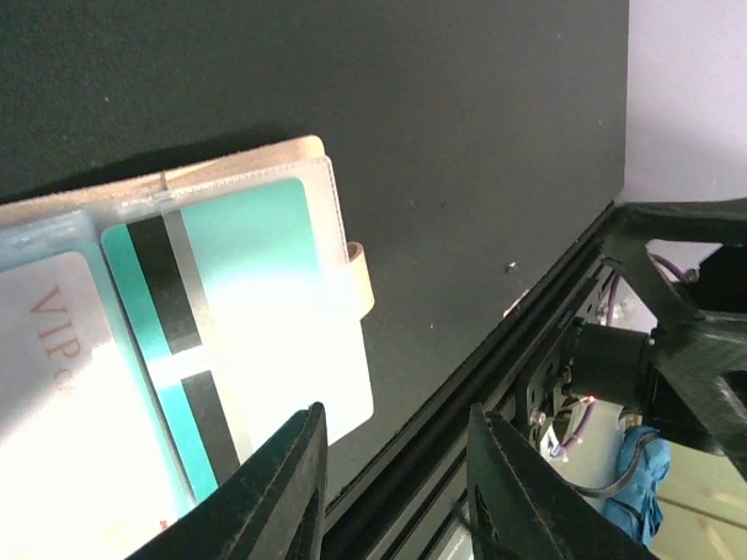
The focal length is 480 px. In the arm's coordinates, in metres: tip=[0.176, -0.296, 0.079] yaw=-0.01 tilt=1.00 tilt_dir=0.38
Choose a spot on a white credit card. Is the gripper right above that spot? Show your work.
White credit card: pixel (89, 491)
Going straight down, the gripper lands at: (211, 372)
Gap right in the picture ≈ -0.032 m
Gap up in the picture ≈ -0.019 m
Picture right, in the arm's axes = (cos(yaw), sin(yaw)) = (cos(-0.01), sin(-0.01)) = (1.000, -0.010)
Picture up, in the arm's axes = (-sin(yaw), cos(yaw)) = (0.010, 1.000)
Move = gap right · picture right + gap up · picture up = -0.032 · (1.000, -0.010) + (-0.019) · (0.010, 1.000) = (-0.032, -0.019) m
New position = tip + move = (0.176, -0.296) + (-0.032, -0.019) = (0.144, -0.315) m
Distance to move = √((-0.032)² + (-0.019)²) = 0.037 m
Lined up (within 0.02 m)? 0.037 ≥ 0.02, so no
